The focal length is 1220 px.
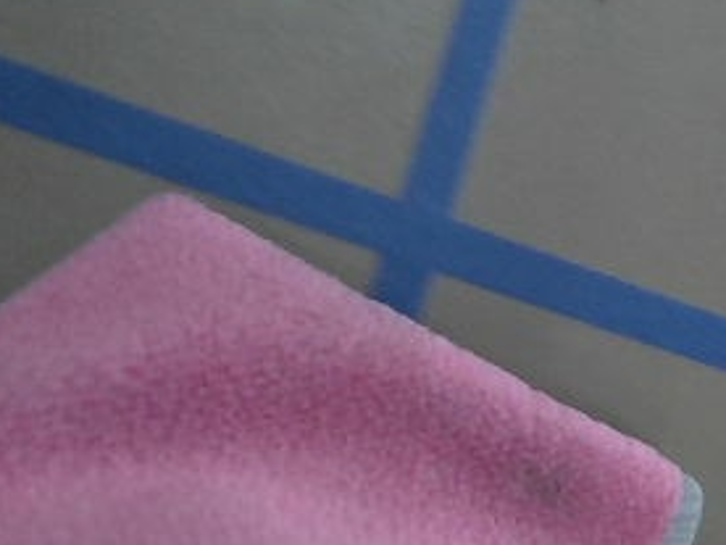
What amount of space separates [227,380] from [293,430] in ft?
0.038

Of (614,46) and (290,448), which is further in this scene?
(614,46)

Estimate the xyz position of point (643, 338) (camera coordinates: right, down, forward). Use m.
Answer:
(0.052, 0.012, 0.221)

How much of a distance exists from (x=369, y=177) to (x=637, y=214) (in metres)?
0.052

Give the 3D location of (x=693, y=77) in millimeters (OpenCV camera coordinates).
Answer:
(64, -38, 232)

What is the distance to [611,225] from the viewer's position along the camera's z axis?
0.223 m

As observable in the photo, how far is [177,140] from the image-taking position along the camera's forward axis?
8.02 inches

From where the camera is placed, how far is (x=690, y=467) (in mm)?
220

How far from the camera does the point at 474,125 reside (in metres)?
0.218

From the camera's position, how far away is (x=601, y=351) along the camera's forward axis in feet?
0.717

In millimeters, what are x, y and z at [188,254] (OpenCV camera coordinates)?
(-26, -3, 193)

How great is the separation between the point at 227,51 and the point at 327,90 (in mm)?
17

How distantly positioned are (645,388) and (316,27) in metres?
0.087

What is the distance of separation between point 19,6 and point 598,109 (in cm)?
10.0

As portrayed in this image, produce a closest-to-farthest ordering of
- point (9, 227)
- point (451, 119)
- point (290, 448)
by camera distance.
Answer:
1. point (290, 448)
2. point (9, 227)
3. point (451, 119)

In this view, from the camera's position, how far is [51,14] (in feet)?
0.662

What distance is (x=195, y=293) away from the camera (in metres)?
0.186

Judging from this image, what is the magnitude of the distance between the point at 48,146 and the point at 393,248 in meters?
0.057

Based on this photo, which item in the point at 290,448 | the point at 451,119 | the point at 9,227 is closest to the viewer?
the point at 290,448

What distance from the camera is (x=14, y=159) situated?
0.197 metres

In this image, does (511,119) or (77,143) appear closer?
(77,143)

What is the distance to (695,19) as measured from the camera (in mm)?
234

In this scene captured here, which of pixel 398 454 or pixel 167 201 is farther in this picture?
pixel 167 201
